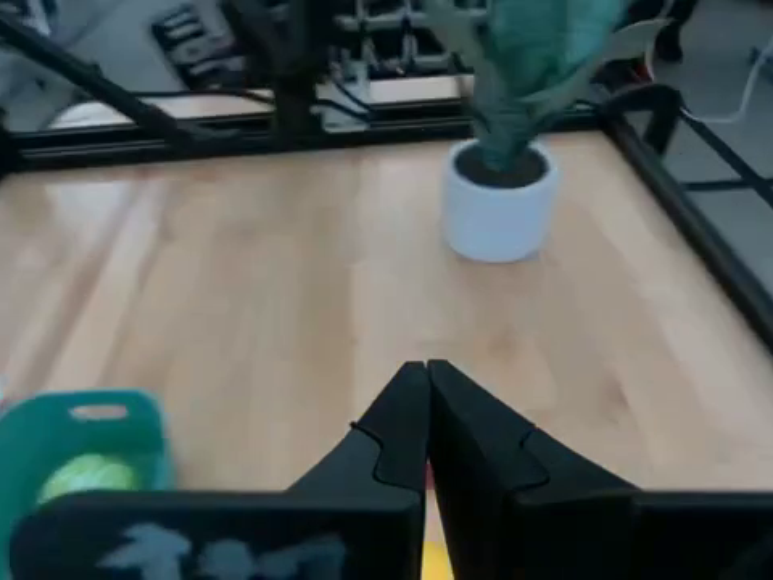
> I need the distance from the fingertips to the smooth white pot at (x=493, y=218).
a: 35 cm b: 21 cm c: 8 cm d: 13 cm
a
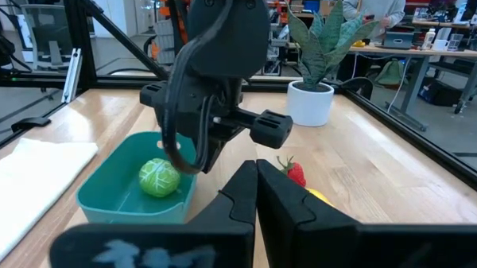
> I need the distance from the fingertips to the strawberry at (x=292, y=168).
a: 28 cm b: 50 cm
a
